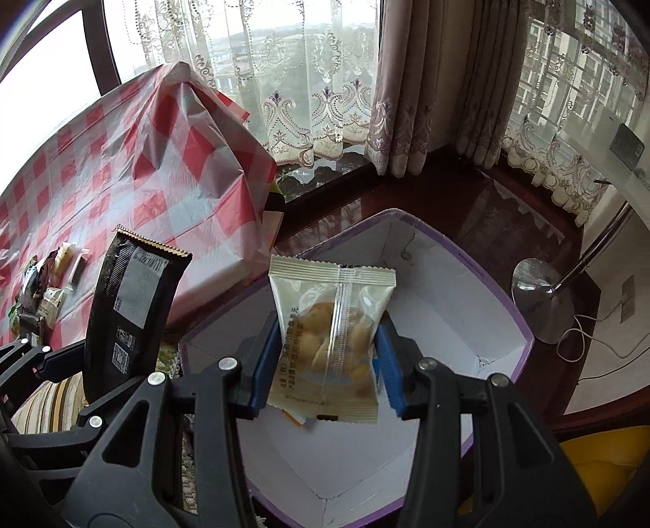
<question>Distance of the spot at x=308, y=336 relative to the spot at x=535, y=187 (inches)? Number only.</question>
<answer>67.5</answer>
<question>Quick check: how far is the spot at x=424, y=374 from the spot at x=276, y=441 (inches)? Number only.</question>
<answer>10.6</answer>
<question>Need depth of the spot at x=384, y=341 from the camera. (in inches) Number only.</question>
<answer>3.7</answer>
<question>The spot at x=535, y=187 — depth (inches)? Number only.</question>
<answer>44.5</answer>
<question>As seen in the photo, which lies farther from the camera: the spot at x=424, y=374 or the spot at x=276, y=441?</question>
<answer>spot at x=276, y=441</answer>
<question>Distance to the spot at x=308, y=336 exceeds distance to the spot at x=195, y=376 by how much (inches)? Number only.</question>
<answer>1.5</answer>
<question>What distance separates the spot at x=195, y=376 from the spot at x=419, y=202 (inches)? Number only.</question>
<answer>51.6</answer>
